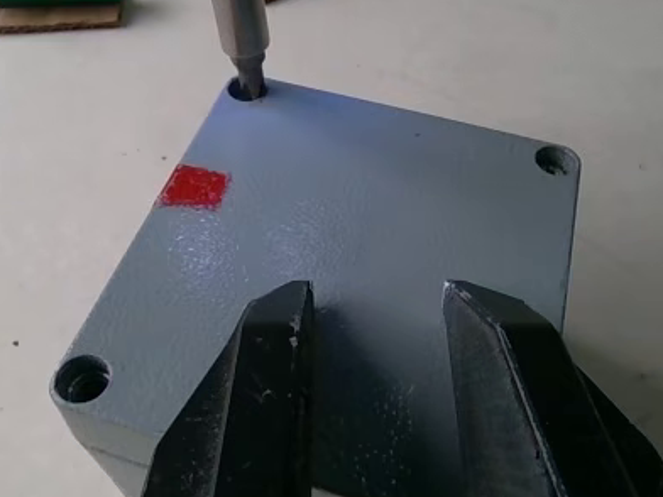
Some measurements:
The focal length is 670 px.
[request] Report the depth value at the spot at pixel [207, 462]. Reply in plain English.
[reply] 6.4 cm, roughly.
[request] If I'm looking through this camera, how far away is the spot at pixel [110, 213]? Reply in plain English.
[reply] Its depth is about 18.7 cm.
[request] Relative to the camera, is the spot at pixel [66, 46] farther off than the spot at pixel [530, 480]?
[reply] Yes
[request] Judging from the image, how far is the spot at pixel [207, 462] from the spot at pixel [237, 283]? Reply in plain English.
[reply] 4.7 cm or so.
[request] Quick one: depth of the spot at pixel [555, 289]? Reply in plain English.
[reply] Close to 10.7 cm.
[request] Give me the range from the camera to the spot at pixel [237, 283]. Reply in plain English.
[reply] Looks like 10.8 cm.
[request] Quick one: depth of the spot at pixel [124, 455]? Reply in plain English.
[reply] 10.3 cm or so.
